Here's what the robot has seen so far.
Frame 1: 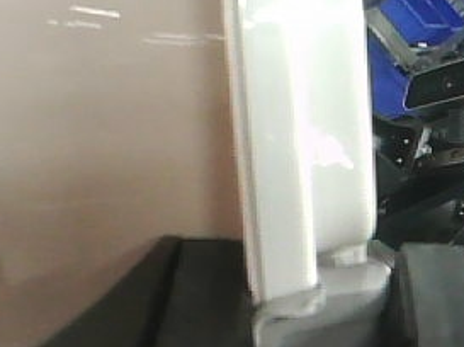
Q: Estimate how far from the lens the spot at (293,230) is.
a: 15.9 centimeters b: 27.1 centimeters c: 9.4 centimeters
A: c: 9.4 centimeters
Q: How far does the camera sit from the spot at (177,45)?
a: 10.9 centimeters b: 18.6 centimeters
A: a: 10.9 centimeters
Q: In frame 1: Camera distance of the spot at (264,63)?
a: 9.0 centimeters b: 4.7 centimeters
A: a: 9.0 centimeters
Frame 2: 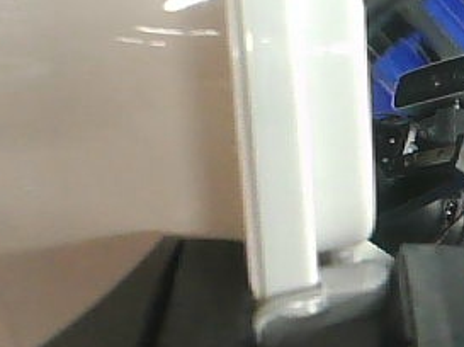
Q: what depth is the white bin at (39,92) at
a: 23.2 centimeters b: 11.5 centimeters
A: b: 11.5 centimeters
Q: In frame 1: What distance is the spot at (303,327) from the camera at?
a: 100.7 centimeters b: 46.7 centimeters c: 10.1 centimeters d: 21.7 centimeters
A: c: 10.1 centimeters
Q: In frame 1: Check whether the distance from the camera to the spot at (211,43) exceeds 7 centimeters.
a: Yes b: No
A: a: Yes
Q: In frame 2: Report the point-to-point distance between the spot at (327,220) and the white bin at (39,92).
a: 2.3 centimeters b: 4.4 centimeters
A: b: 4.4 centimeters
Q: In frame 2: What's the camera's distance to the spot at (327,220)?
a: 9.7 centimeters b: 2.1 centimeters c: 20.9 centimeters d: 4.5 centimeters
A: a: 9.7 centimeters
